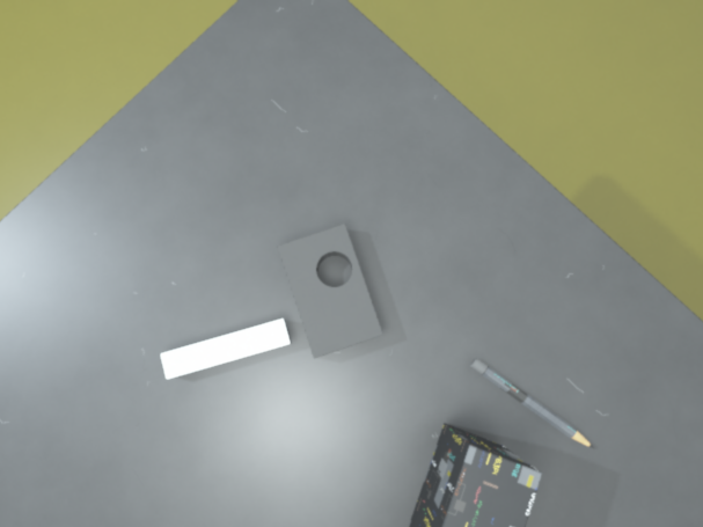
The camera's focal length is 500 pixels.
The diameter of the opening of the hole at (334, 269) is 3.1 cm.
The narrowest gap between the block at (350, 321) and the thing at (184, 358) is 1.5 cm.
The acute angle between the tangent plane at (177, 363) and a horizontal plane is 0 degrees.
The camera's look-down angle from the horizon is 82 degrees.
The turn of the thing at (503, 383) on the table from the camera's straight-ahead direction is 58 degrees.
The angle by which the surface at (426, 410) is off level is 0 degrees.
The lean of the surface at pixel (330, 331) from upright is 90 degrees.
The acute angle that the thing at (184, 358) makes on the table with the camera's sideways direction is 16 degrees.
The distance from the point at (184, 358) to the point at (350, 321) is 14.3 cm.
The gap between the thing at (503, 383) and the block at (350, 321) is 8.1 cm.
